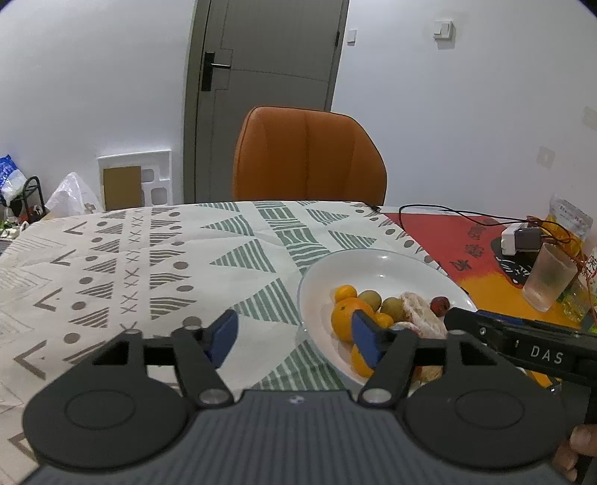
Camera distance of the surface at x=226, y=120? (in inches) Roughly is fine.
57 inches
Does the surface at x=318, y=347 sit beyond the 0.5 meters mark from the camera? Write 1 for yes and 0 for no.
0
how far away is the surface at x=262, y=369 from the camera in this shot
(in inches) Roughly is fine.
9 inches
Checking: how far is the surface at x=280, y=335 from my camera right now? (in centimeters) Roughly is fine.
26 centimeters
